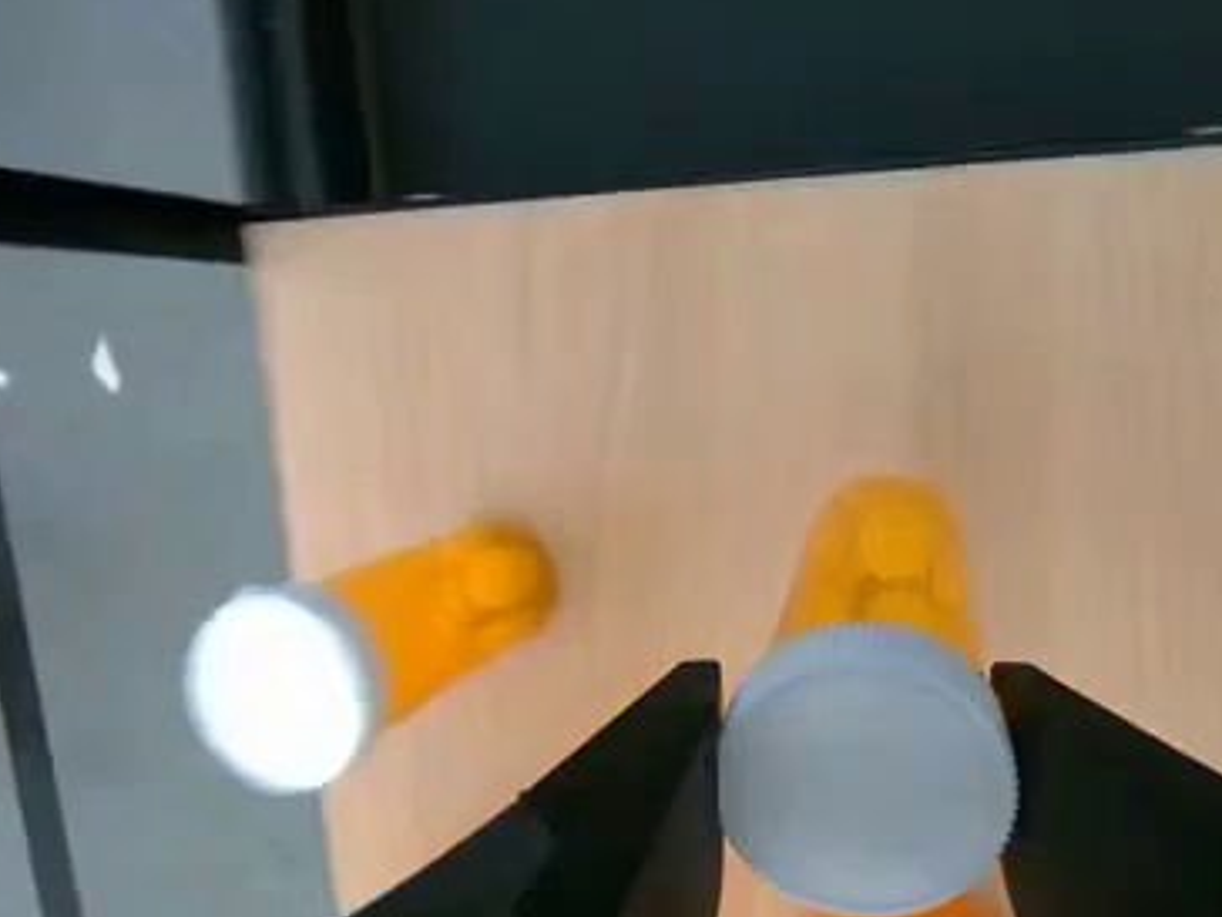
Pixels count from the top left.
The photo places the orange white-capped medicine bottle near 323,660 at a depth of 5.2 inches.
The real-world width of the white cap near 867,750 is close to 0.9 inches.
